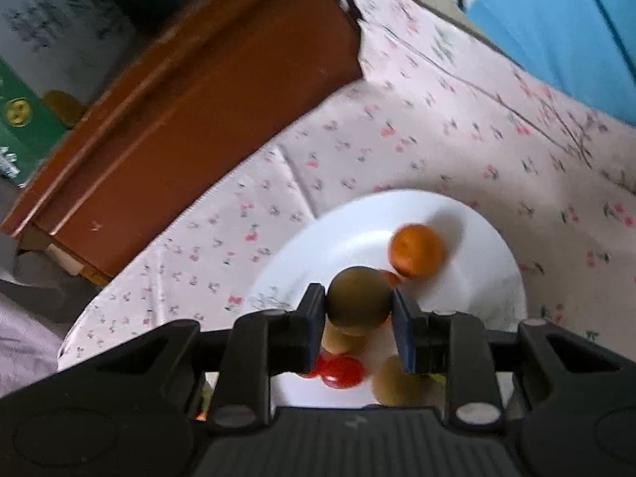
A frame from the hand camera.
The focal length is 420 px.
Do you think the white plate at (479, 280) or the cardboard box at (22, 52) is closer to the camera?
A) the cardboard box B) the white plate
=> B) the white plate
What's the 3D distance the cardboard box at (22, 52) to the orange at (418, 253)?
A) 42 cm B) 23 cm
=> A) 42 cm
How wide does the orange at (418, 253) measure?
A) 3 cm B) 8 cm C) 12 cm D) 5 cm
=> A) 3 cm
